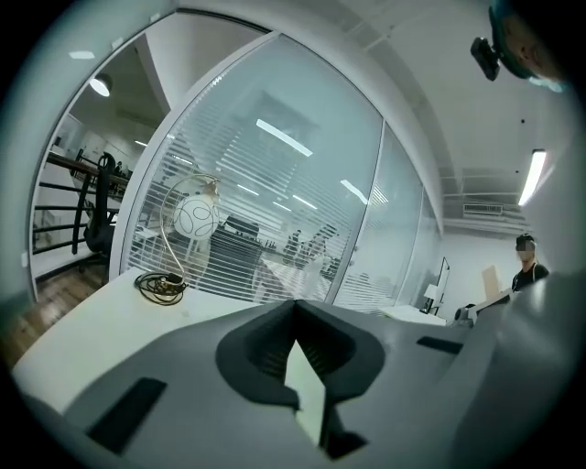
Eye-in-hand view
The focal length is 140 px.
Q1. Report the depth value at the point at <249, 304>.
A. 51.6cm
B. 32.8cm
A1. A.

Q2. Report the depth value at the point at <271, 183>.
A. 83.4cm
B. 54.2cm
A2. B.

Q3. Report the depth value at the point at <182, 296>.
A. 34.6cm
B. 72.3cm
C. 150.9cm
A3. A.

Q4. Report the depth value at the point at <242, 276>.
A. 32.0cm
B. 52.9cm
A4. B.

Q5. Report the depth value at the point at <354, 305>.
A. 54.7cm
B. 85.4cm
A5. B.

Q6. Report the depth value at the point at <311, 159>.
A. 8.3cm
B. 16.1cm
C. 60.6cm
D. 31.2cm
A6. C.

